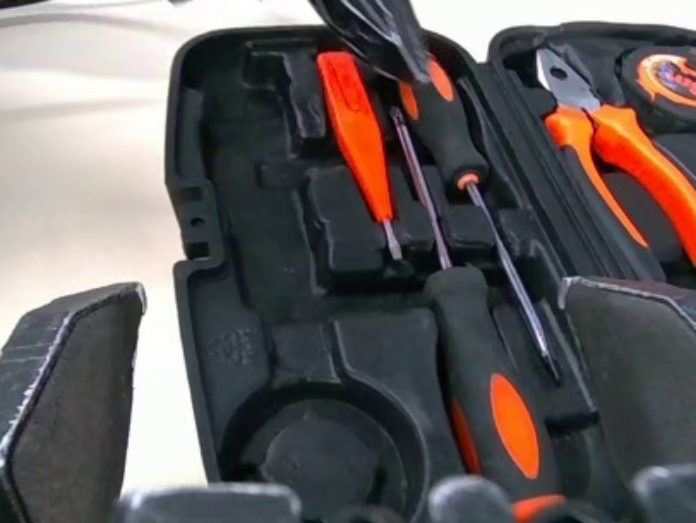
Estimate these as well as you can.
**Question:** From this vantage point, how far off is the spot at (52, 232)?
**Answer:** Close to 0.254 m.

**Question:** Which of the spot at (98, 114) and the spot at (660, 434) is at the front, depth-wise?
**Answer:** Pretty sure it's the spot at (660, 434).

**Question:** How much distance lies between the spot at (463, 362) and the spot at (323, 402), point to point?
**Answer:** The distance is about 0.046 m.

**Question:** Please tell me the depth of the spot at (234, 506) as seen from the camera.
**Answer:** 0.048 m, roughly.

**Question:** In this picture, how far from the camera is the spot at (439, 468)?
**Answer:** About 0.191 m.

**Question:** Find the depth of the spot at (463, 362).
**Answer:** About 0.215 m.

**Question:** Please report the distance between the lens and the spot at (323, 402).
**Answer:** I'd say 0.205 m.

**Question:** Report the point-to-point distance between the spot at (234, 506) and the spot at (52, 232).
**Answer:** About 0.232 m apart.

